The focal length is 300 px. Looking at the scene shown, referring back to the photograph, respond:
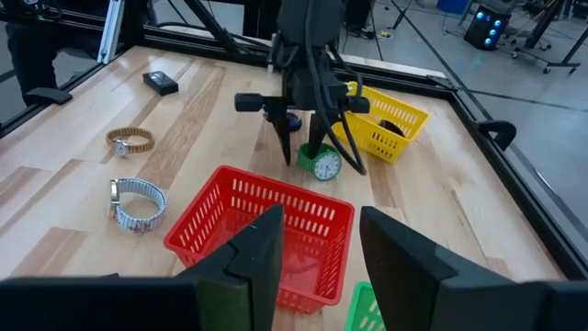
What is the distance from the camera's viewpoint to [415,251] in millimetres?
70

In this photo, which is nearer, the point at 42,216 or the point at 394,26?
the point at 42,216

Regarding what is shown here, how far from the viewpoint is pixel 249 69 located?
0.650 metres

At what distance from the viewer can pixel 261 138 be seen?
469 millimetres

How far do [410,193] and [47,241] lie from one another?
43.1cm

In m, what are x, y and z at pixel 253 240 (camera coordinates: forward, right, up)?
(0.076, -0.011, -0.018)

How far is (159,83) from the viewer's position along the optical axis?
52.0cm

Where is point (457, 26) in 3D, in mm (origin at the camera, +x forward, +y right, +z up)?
(4596, 2523, 2199)

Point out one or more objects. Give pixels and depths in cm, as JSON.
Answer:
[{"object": "watch", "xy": [321, 165], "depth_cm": 40.5}]

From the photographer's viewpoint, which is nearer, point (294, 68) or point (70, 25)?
point (294, 68)

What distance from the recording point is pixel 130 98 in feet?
1.624

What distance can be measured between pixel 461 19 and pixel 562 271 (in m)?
5.642

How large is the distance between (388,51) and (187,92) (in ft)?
10.997

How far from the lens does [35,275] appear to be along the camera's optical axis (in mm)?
265

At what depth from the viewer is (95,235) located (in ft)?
0.989

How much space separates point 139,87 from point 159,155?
0.196 metres

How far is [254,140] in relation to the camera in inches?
18.26

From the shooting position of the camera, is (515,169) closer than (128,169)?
No
